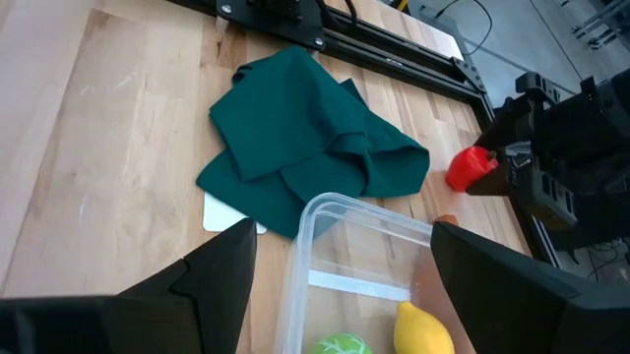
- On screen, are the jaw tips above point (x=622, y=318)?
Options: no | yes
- yes
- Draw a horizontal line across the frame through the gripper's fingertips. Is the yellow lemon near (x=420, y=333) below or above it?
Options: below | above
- below
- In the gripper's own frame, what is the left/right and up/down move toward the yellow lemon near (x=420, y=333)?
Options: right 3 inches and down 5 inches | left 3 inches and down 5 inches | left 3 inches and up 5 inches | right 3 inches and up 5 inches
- right 3 inches and down 5 inches
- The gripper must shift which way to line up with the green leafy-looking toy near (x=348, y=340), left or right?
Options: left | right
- right
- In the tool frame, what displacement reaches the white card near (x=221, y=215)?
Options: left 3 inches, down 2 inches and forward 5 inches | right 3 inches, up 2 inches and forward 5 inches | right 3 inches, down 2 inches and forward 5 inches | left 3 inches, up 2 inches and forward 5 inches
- left 3 inches, down 2 inches and forward 5 inches
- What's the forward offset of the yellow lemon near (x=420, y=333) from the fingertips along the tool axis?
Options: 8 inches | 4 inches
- 4 inches
